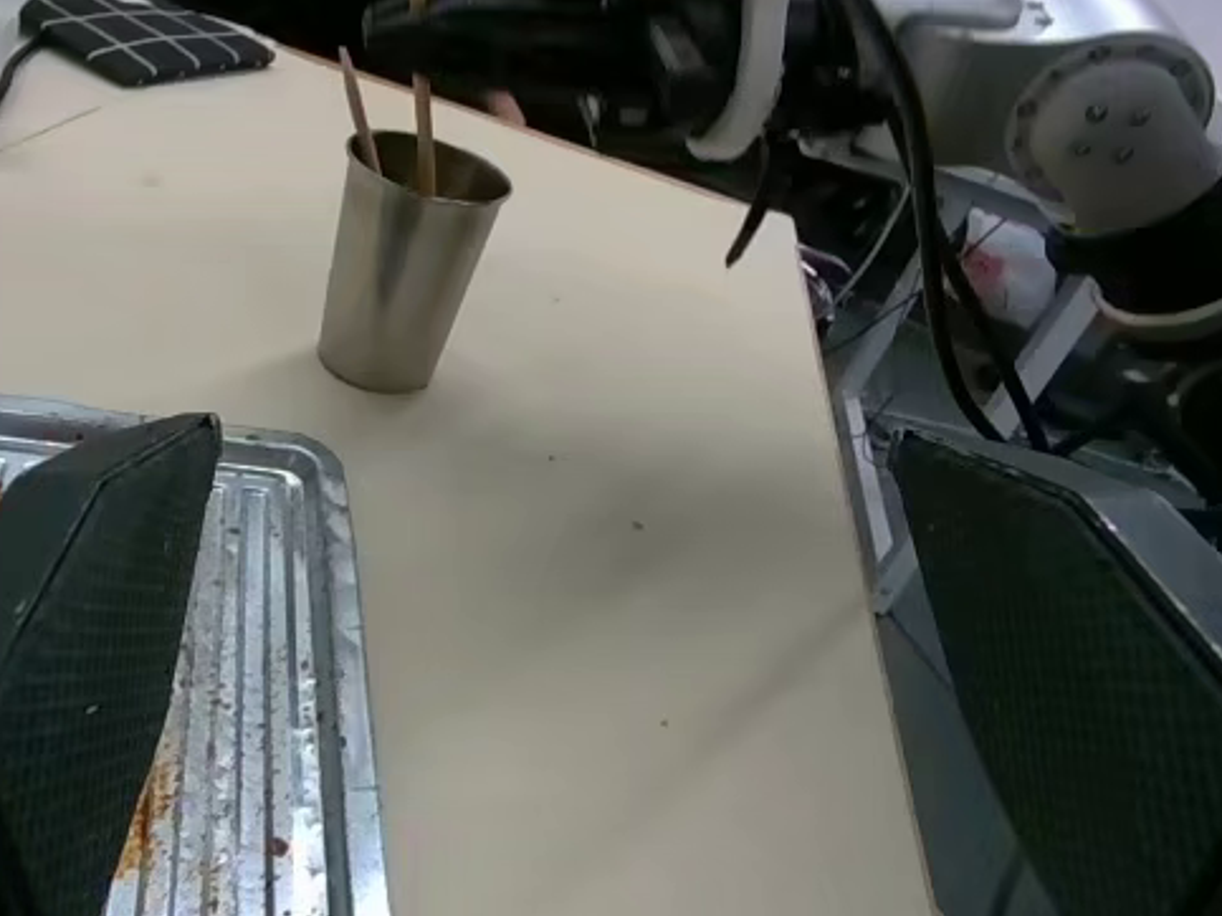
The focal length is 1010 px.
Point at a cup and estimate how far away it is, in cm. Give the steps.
Position in the image: (406, 251)
Opposite edges: (335, 253), (472, 274)
Size in pixels = sqrt((472 - 335)^2 + (274 - 253)^2) = 139 px
Actual size ≈ 5.4 cm
Distance from the camera = focal length * actual size / size in pixels = 1010 * 5.4 / 139 = 39.2 cm
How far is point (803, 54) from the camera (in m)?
0.31
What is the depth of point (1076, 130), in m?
0.31
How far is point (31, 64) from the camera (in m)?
0.60
